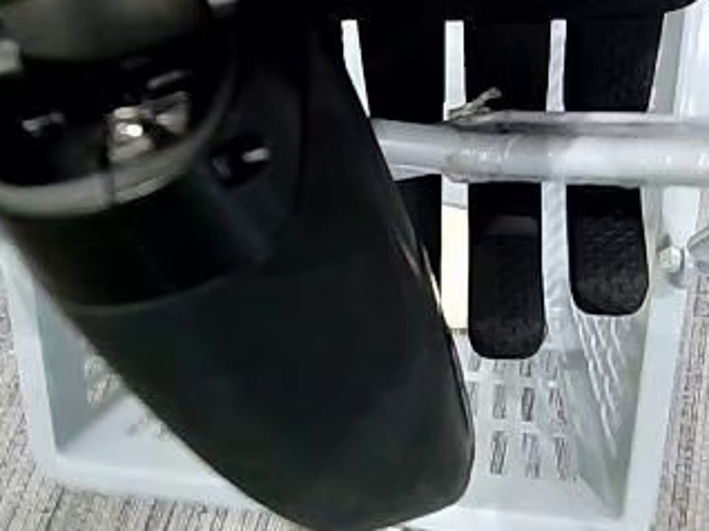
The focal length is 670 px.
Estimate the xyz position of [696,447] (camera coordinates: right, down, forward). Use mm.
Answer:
(316, 169, 595)

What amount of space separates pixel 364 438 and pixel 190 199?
0.129ft

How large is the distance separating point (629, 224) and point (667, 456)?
57.3 centimetres

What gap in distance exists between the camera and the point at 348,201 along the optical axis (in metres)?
0.07

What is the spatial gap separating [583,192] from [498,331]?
0.094 ft

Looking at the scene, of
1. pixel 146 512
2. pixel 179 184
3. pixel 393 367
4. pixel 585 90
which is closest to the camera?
pixel 179 184

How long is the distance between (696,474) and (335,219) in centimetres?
64.2

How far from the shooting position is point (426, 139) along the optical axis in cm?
9.9

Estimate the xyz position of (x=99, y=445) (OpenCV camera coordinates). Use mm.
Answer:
(-101, 72, 297)

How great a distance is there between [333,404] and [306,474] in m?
0.01

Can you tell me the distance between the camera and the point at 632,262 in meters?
0.11

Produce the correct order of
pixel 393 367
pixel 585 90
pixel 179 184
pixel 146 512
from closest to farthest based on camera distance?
pixel 179 184 → pixel 393 367 → pixel 585 90 → pixel 146 512

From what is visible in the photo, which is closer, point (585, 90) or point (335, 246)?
point (335, 246)

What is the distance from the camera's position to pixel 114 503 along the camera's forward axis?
65.6cm

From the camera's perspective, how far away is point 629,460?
29.5cm

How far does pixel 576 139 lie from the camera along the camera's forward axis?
99 millimetres

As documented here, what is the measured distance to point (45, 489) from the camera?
0.67 m

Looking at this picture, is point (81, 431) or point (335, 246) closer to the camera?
point (335, 246)

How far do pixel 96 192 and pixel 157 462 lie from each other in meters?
0.26

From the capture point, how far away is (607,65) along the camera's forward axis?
94 mm

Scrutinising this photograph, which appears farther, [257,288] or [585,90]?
[585,90]

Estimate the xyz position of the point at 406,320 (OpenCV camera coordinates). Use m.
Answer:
(0.006, 0.006, 0.077)

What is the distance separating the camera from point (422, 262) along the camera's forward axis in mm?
82
